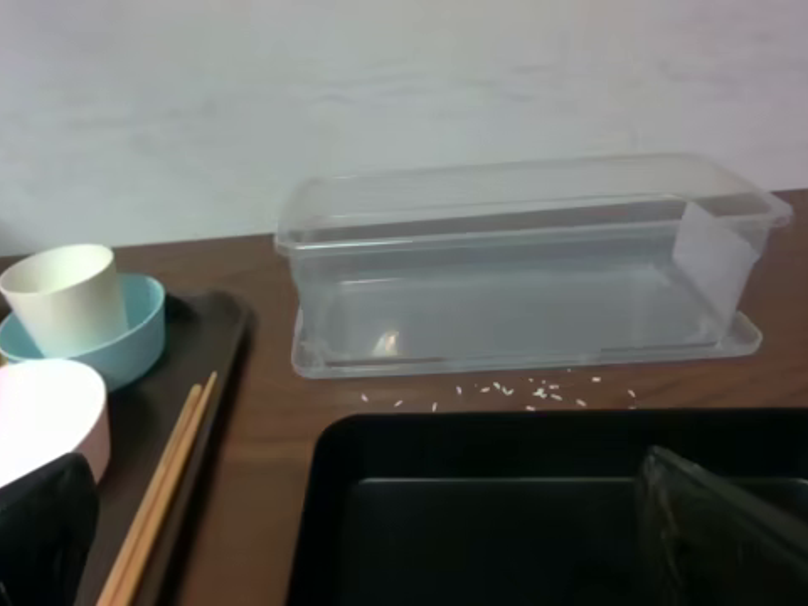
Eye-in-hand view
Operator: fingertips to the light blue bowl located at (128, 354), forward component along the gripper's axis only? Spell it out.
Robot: Ten inches
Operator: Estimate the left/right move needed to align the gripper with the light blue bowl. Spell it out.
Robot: Left six inches
